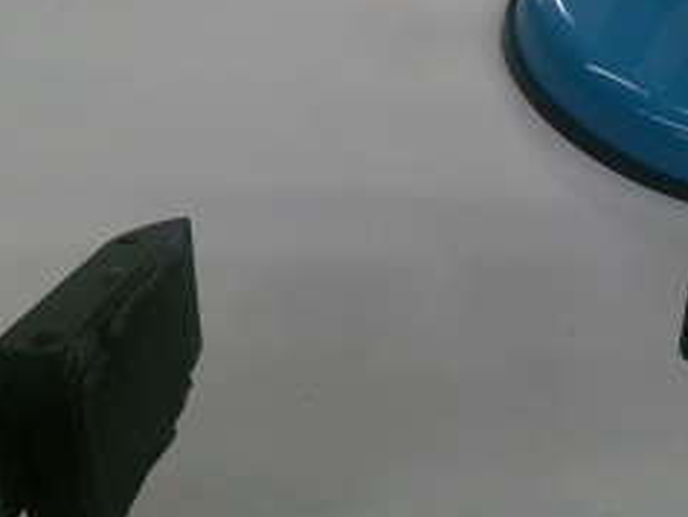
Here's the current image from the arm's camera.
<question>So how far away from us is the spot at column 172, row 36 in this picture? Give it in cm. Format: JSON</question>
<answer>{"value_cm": 21.8}</answer>
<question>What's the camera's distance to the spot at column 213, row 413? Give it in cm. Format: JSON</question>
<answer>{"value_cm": 14.4}</answer>
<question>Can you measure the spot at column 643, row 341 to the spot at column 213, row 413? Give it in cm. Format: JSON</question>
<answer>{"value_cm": 11.4}</answer>
